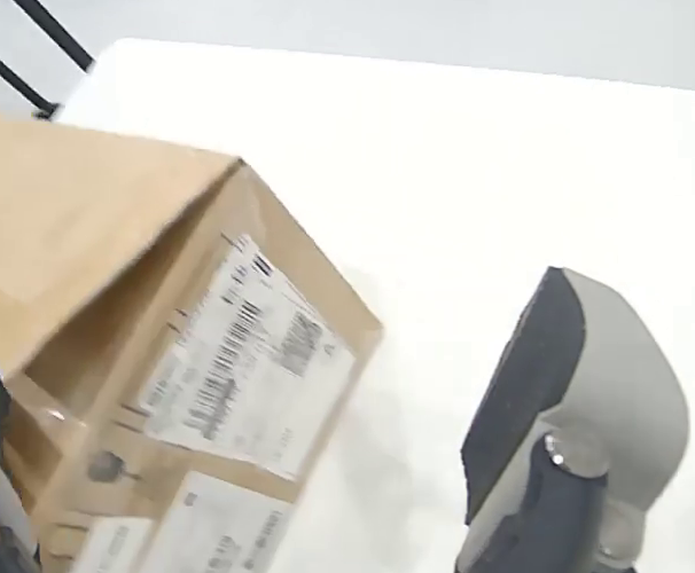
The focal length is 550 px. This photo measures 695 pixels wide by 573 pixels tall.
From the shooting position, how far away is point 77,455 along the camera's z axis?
0.172 m

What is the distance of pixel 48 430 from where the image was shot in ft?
0.574

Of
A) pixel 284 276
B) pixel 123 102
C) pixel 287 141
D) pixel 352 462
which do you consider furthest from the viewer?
pixel 123 102

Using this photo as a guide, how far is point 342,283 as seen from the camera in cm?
28.3

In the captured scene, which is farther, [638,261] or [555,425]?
[638,261]

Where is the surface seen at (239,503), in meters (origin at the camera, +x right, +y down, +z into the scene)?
(-0.052, 0.103, 0.259)

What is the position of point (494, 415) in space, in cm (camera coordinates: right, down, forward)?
(2.4, 2.2, 9.8)

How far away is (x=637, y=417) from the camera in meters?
0.084

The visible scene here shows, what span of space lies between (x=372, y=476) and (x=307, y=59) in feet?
1.140

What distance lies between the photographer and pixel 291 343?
10.20 inches

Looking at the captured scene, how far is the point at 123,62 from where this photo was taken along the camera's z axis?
610 mm

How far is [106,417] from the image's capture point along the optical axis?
0.178 meters

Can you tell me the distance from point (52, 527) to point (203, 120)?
0.397m

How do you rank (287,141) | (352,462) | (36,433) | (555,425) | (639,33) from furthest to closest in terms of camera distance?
(639,33), (287,141), (352,462), (36,433), (555,425)

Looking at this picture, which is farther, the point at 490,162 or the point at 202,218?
the point at 490,162

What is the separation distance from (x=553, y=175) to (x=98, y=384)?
0.274 metres

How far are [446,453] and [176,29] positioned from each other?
74.19 inches

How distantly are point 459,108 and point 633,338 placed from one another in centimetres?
32.6

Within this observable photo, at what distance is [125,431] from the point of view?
0.188 m

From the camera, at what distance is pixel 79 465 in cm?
17.4

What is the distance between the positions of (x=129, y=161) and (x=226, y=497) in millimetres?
154

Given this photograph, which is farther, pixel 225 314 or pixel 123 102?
pixel 123 102

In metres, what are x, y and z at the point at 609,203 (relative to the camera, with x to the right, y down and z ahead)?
(0.140, -0.043, 0.315)
